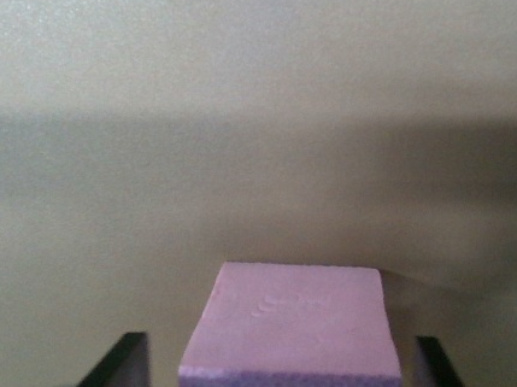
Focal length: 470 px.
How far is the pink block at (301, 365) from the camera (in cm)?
12.2
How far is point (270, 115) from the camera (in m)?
0.163
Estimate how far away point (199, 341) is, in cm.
12.8
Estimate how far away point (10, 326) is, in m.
0.186
